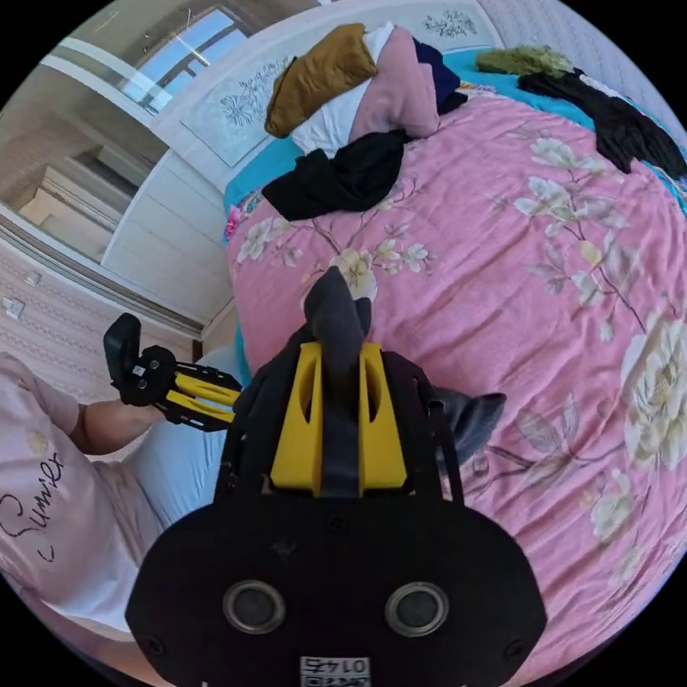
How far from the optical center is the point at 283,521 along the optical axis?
4.3 cm

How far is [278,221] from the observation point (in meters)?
0.403

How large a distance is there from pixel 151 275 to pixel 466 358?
61.50 inches

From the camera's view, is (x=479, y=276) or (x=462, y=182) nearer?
(x=479, y=276)

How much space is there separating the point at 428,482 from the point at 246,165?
3.621 feet

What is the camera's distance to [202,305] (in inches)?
54.09

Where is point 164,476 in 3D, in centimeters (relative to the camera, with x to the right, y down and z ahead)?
(-31.7, 23.9, 28.5)

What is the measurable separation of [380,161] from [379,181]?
3.3cm

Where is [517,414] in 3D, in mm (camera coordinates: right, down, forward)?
(149, 60, 155)

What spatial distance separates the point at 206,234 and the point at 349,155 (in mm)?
1098

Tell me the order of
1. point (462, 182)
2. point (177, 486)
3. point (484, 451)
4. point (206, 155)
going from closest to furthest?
1. point (484, 451)
2. point (462, 182)
3. point (177, 486)
4. point (206, 155)

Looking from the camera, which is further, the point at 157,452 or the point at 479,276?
the point at 157,452

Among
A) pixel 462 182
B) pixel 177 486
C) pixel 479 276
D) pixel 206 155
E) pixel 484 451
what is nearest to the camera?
pixel 484 451

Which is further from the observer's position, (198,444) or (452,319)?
(198,444)

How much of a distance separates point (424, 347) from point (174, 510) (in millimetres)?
486

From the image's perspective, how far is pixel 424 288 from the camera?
22.7 centimetres

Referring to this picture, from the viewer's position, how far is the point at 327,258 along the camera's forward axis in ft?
1.008

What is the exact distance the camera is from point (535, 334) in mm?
166

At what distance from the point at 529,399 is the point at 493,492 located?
0.281 feet

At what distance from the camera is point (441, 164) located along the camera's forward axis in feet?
0.871

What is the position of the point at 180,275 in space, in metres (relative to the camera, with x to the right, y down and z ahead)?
(-0.994, -0.413, 1.130)

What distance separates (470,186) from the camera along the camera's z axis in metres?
0.234

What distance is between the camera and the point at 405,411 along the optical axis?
0.078 metres
